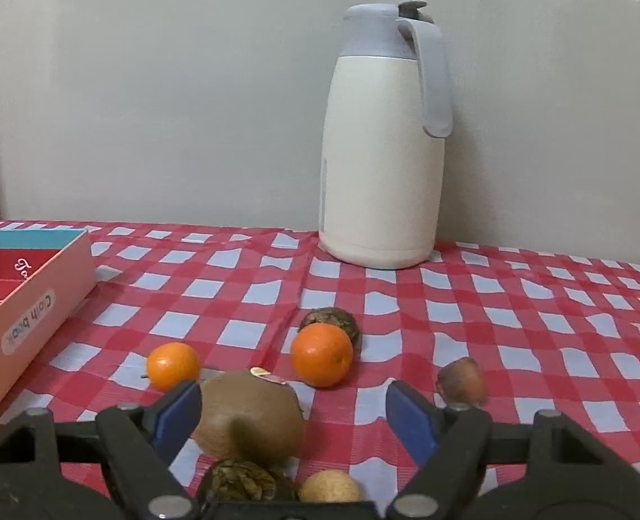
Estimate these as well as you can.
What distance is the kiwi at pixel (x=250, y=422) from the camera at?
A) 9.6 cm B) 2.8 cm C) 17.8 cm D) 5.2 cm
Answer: C
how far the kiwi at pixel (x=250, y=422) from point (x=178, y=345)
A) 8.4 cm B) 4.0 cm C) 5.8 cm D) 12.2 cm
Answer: A
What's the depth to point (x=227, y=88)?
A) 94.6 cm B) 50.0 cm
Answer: B
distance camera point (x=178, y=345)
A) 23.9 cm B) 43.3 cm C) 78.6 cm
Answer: A
